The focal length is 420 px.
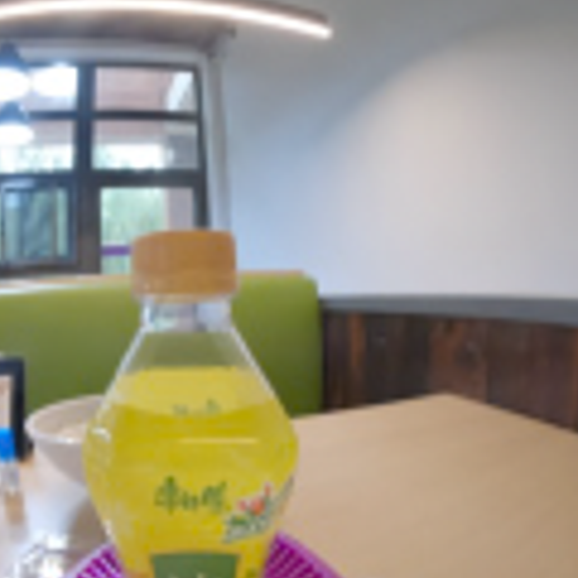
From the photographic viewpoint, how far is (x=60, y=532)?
0.314 meters

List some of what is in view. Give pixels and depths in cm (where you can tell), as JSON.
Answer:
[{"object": "light wooden table", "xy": [474, 479], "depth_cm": 47.0}, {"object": "dark wood partition", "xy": [546, 368], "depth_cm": 69.6}, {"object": "pale cup", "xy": [60, 469], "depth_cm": 35.6}, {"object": "yellow drink bottle", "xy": [195, 479]}]

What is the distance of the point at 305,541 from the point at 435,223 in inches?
45.37

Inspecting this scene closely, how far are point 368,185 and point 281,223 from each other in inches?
30.52

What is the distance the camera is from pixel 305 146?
2017 millimetres

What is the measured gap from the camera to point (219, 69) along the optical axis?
10.114 feet

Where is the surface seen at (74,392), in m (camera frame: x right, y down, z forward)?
(-0.595, 0.280, 1.042)

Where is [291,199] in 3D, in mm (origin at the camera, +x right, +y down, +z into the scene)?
(26, -467, 2176)

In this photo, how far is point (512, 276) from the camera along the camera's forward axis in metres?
1.032

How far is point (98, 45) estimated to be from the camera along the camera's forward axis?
8.979ft

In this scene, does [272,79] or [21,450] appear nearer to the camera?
[21,450]

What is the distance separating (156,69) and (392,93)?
2586 millimetres

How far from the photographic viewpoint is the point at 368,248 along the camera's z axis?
1.625 meters

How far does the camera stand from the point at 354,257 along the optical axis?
1709mm

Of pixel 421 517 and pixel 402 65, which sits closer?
pixel 421 517

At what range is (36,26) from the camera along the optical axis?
230.1 cm

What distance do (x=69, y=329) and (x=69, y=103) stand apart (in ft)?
8.653

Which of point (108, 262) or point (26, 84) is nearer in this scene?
point (26, 84)
